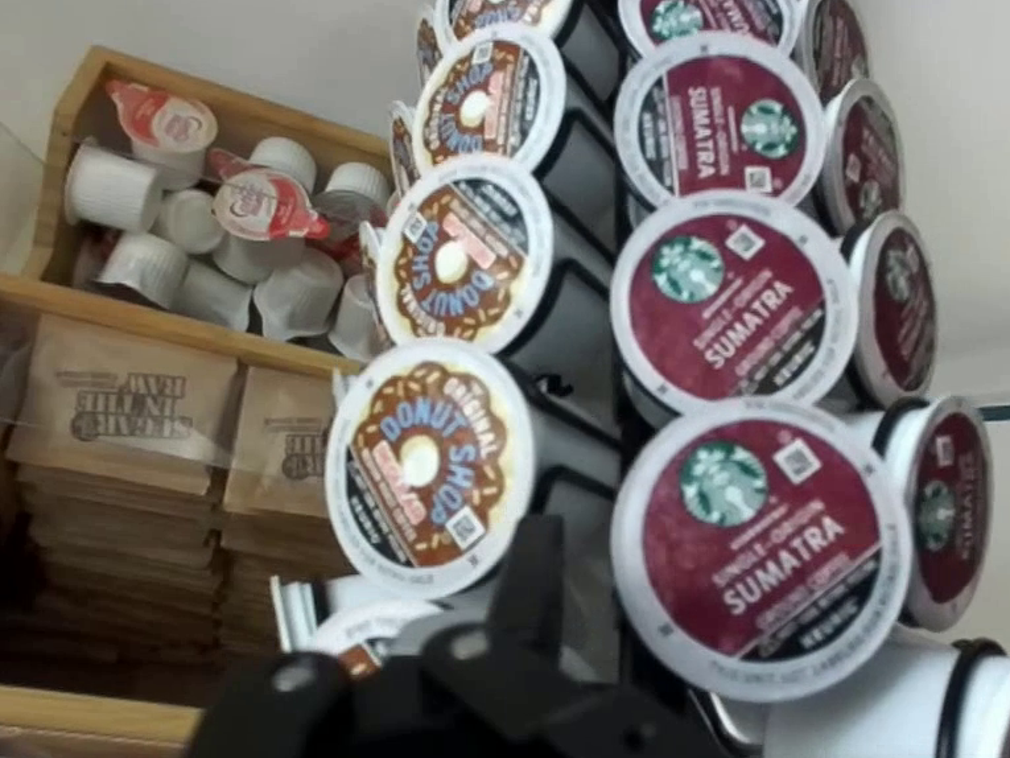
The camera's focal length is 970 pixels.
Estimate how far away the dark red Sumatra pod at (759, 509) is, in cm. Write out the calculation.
Real span ~ 5.0 cm
Edge pixels: (759, 399), (759, 701)
Span in pixels = 701 - 399 = 302 px
Distance from the camera = focal length * real span / span in pixels = 970 * 5.0 / 302 = 16.1 cm
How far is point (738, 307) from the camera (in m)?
0.186
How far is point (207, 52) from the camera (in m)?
0.403
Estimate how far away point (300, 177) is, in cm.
42.4
